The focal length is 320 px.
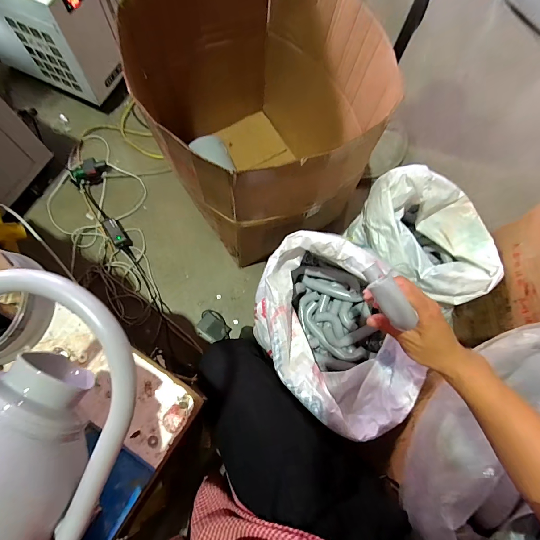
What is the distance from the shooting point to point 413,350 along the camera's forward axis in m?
0.41

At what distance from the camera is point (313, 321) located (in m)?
0.88

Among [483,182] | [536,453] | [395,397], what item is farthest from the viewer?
[483,182]

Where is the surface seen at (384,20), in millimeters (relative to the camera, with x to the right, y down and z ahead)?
(625, -1376, 1891)

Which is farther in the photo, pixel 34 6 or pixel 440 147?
pixel 440 147

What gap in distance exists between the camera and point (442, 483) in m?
0.47

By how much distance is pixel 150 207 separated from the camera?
4.155 ft

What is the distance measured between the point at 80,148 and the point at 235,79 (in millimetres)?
688

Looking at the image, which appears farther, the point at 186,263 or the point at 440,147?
the point at 440,147

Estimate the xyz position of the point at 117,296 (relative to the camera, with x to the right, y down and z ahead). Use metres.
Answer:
(-0.552, 0.095, 1.119)

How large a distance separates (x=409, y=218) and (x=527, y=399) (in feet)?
2.36

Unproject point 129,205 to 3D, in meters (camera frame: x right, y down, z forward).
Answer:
(-0.560, -0.254, 1.251)

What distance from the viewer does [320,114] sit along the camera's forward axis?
44.50 inches

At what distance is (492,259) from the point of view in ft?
3.15

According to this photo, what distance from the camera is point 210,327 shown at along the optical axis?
3.612 feet

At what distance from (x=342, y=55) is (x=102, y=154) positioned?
0.97 meters

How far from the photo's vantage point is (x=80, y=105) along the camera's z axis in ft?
4.33

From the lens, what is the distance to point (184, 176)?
84.3cm

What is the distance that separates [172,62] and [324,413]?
1.05 meters

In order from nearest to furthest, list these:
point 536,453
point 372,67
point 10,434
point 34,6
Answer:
1. point 10,434
2. point 536,453
3. point 372,67
4. point 34,6

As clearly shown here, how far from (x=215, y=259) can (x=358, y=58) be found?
0.76 metres

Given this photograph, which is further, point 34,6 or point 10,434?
point 34,6

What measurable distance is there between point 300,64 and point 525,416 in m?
1.12
